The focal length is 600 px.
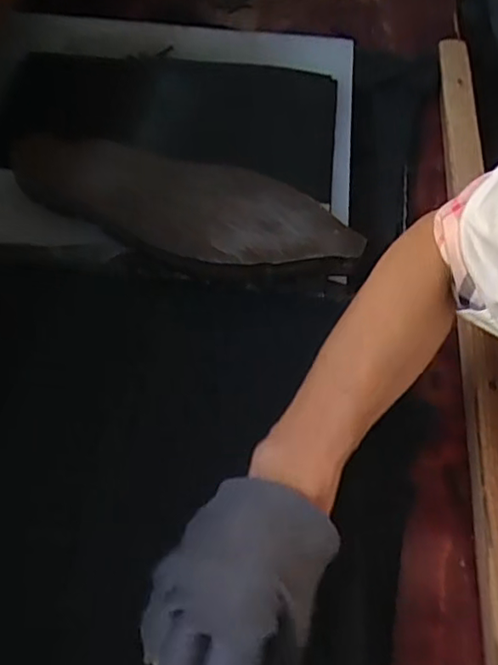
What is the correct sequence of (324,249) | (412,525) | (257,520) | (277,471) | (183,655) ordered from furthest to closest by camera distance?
(324,249) > (412,525) > (277,471) > (257,520) > (183,655)

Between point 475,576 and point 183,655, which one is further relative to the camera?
point 475,576

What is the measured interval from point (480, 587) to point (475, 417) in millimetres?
124

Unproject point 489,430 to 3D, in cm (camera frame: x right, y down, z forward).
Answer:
(18.0, 7.4, 45.3)

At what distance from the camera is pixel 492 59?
4.205ft

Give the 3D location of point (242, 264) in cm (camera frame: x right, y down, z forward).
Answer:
(-0.5, -5.0, 45.1)

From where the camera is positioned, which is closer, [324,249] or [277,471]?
[277,471]

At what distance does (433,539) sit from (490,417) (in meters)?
0.107

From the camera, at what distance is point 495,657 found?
358 mm

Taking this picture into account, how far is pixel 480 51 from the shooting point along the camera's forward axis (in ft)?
4.282

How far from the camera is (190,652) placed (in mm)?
255

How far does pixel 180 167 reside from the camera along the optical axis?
1.662 ft

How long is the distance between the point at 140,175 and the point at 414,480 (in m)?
0.324

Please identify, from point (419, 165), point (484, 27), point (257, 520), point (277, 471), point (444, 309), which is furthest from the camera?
point (484, 27)

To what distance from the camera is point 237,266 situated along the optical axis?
1.479 ft

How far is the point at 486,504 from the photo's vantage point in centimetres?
42.1

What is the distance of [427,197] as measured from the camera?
0.636m

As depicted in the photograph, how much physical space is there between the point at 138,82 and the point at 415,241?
467 millimetres

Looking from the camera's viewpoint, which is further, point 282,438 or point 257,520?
point 282,438

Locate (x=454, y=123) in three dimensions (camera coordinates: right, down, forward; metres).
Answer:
(0.233, -0.236, 0.707)

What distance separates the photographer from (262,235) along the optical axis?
18.66 inches

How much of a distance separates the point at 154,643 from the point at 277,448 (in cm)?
11.6

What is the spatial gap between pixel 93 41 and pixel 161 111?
11.4cm
